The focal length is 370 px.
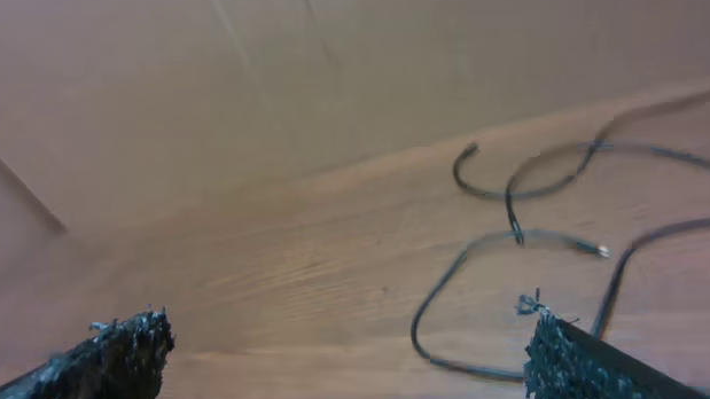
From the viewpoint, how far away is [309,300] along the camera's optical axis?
17.14 inches

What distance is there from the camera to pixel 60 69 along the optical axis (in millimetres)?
670

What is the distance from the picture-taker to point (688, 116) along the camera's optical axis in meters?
0.46

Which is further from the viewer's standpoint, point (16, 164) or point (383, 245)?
point (16, 164)

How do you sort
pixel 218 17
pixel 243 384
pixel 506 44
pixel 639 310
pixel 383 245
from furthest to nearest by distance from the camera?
pixel 218 17 > pixel 506 44 > pixel 383 245 > pixel 243 384 > pixel 639 310

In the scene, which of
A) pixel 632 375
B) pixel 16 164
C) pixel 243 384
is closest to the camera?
pixel 632 375

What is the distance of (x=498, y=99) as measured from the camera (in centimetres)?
58.1

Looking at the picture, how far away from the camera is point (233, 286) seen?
0.51 meters

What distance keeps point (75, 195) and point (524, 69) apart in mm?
980

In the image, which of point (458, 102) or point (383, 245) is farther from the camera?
point (458, 102)

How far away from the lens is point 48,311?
25.44 inches

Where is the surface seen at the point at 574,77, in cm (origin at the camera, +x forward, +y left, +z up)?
(54.5, -32.4, 18.0)

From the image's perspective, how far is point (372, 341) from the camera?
14.19 inches

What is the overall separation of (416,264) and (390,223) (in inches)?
3.59

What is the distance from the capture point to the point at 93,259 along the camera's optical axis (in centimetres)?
75.4

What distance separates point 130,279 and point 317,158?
384 millimetres

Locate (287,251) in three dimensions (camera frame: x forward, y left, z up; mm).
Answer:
(530, 96, -74)

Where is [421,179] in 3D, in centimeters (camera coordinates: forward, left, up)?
(55.6, -9.9, 3.0)

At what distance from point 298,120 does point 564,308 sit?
19.62 inches

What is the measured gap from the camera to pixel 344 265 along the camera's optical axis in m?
0.46

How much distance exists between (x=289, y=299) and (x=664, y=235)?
1.273 ft

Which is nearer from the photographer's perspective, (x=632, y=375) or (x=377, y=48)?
(x=632, y=375)

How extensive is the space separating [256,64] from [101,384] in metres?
0.61
